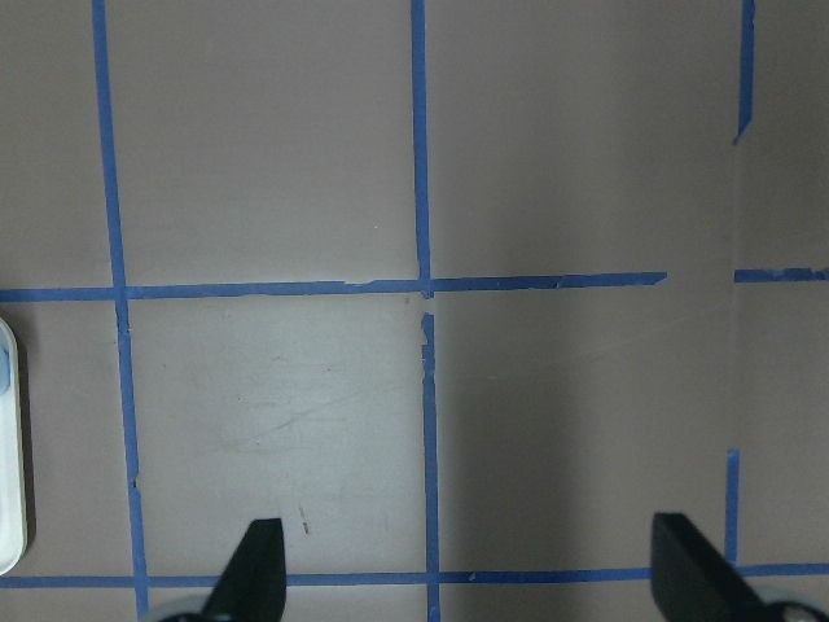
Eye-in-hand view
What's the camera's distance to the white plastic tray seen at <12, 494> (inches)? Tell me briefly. About 19.1 inches.
